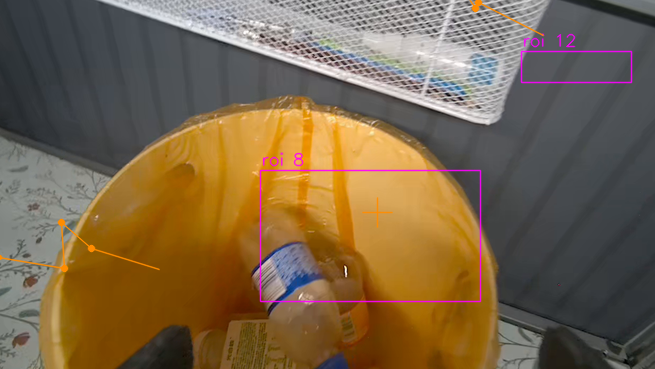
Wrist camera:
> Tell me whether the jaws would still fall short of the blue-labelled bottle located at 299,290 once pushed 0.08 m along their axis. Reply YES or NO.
YES
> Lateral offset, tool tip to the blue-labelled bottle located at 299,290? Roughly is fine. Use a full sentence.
Compared with the fingertips, the blue-labelled bottle located at 299,290 sits off to the side by 0.06 m to the left.
